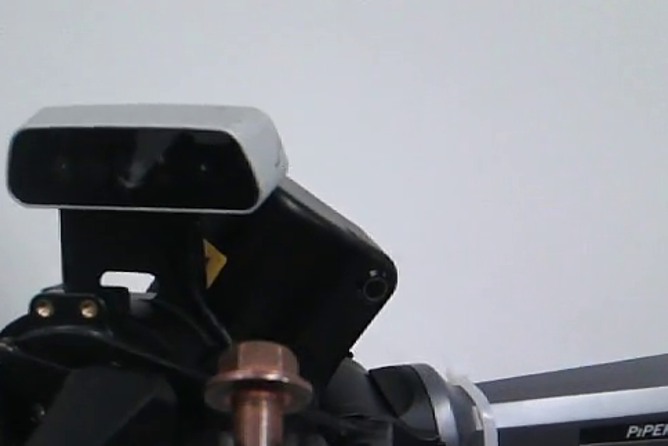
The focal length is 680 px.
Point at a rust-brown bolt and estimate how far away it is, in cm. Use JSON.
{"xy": [258, 385], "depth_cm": 11.1}
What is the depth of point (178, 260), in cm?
19.1
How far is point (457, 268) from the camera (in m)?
0.592
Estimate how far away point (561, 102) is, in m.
0.533
